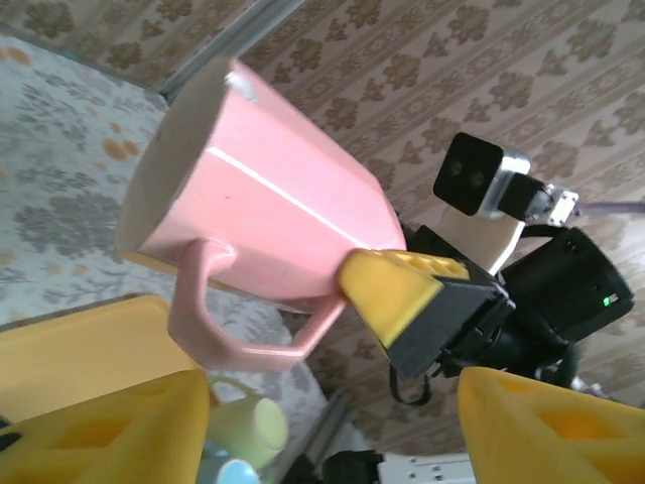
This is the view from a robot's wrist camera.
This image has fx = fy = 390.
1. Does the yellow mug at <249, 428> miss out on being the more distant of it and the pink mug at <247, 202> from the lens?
no
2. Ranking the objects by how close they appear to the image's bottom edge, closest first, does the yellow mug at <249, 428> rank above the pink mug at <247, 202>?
yes
